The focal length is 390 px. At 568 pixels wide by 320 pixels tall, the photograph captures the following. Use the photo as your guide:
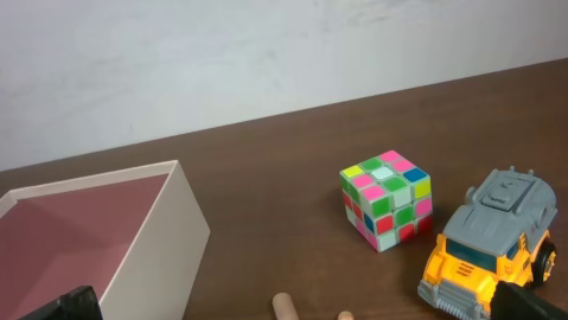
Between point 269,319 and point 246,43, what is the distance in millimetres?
410

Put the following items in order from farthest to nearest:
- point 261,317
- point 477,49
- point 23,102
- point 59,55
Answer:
point 23,102
point 59,55
point 477,49
point 261,317

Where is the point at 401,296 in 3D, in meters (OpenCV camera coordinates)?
(0.088, 0.103, 0.285)

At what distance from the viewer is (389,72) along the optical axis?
58.6 centimetres

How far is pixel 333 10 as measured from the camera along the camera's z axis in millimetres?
545

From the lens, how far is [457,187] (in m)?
0.374

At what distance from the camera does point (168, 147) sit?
0.623m

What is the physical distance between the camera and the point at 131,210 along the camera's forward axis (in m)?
0.393

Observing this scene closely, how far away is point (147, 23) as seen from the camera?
568 millimetres

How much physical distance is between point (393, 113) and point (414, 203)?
0.255 meters

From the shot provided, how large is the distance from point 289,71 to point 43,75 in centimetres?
39.7

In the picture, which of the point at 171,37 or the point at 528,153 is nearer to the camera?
the point at 528,153

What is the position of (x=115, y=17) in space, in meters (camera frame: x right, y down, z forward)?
(-0.247, -0.210, 0.567)

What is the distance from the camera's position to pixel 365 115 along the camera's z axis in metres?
0.555

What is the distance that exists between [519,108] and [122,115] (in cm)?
59.0

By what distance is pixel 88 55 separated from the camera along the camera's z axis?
1.962 ft

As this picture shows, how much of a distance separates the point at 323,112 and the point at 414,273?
0.341 meters

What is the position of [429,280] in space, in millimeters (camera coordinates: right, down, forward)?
(97, 80, 254)

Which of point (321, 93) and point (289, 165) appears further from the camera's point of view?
point (321, 93)

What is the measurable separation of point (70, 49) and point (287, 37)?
0.336 meters

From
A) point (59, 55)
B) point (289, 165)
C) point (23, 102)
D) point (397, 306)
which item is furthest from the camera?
point (23, 102)

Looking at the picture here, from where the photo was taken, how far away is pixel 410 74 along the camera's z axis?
58.5cm

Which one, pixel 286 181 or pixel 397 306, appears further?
pixel 286 181
